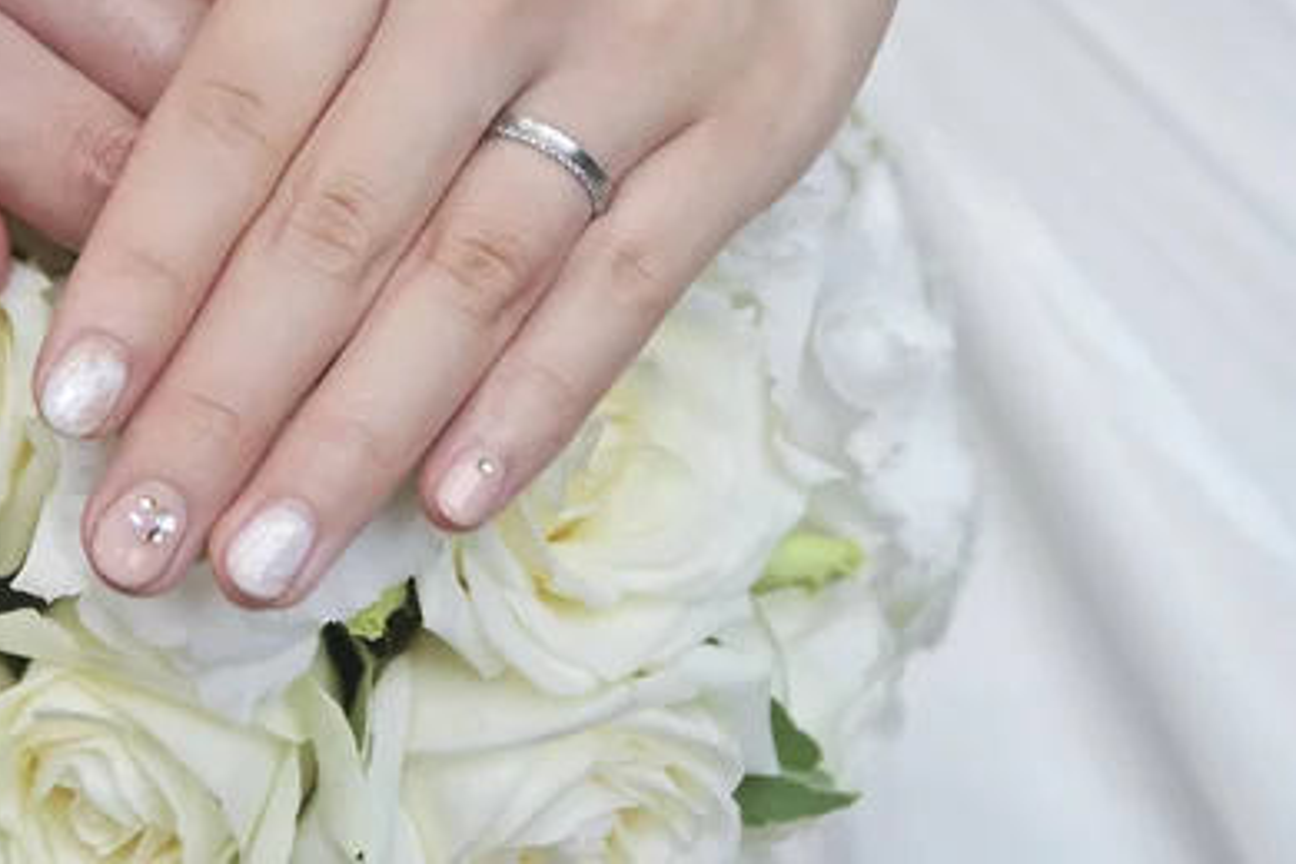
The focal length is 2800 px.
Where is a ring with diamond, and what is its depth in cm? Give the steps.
Pixel: (559, 154)
Endpoints: (503, 114), (609, 194)
Size in the image = √((609 - 503)² + (194 - 114)²) = 133 px
Real size ≈ 1.8 cm
Depth = focal length · real size / size in the image = 2800 · 1.8 / 133 = 37.9 cm
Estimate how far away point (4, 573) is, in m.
0.348
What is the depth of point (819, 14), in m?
0.410
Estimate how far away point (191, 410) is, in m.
0.356
